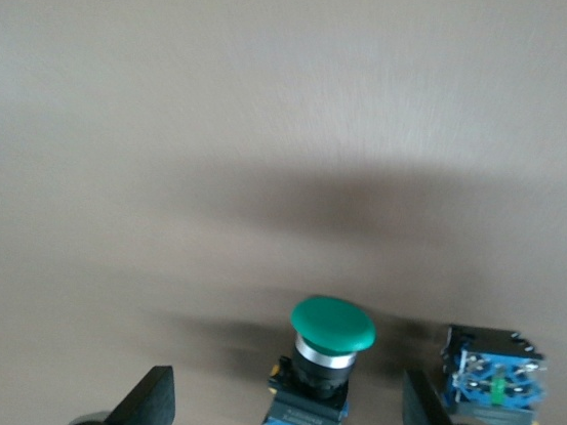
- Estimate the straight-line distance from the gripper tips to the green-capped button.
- 3 cm.
